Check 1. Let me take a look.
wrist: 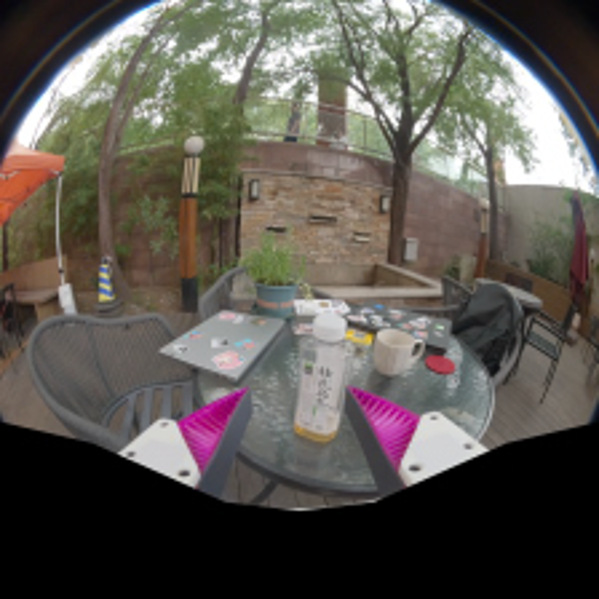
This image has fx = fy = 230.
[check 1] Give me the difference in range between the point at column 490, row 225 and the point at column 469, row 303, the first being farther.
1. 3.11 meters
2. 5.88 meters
1. 3.11 meters
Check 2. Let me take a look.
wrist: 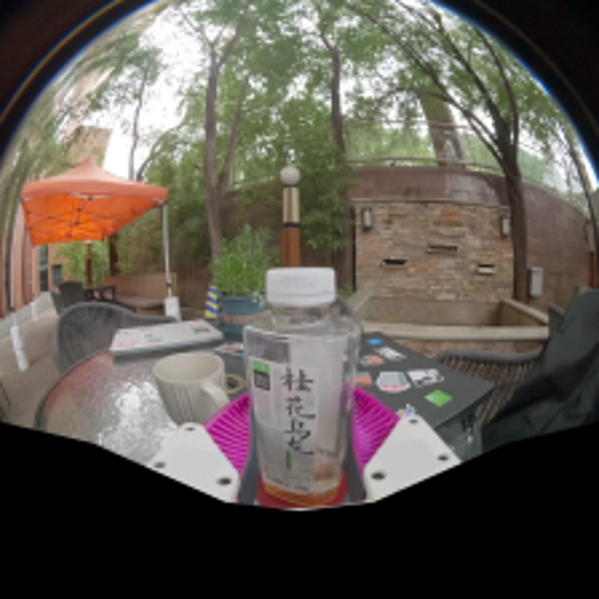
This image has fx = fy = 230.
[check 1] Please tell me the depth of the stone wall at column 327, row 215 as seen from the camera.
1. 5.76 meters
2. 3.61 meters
2. 3.61 meters
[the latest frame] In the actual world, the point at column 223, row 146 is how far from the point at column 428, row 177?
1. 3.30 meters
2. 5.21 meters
1. 3.30 meters
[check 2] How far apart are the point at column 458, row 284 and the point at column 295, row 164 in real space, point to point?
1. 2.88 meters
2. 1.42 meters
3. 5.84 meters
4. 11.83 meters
1. 2.88 meters
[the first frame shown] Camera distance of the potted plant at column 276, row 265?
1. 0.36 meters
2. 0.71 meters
2. 0.71 meters
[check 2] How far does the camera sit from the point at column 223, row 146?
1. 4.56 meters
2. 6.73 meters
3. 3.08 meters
3. 3.08 meters
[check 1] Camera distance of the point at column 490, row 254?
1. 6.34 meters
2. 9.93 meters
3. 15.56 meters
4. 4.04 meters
4. 4.04 meters
